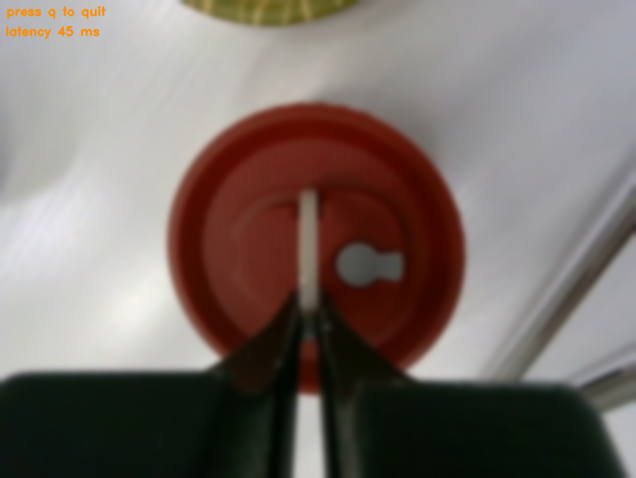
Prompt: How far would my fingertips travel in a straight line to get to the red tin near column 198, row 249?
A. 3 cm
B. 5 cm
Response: B

